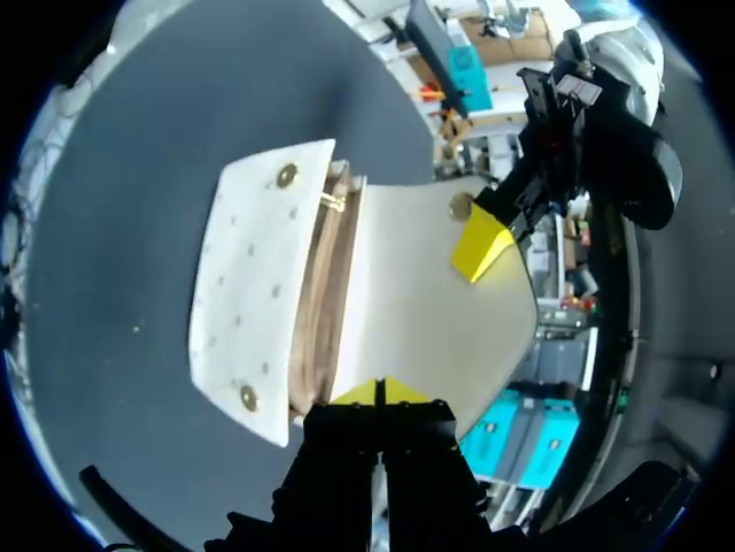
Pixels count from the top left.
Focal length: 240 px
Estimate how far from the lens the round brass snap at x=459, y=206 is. Roughly 14.9 centimetres.
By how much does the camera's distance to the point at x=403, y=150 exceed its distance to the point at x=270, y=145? Roughly 25.8 centimetres.
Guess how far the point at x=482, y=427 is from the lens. Roughly 78.2 centimetres.
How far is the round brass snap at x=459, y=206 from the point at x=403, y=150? Roughly 43.3 centimetres.
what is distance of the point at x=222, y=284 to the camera Roughly 16.7 centimetres.
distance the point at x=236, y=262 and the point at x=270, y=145 Roughly 17.0 centimetres.
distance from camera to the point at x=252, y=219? Roughly 16.4 centimetres.
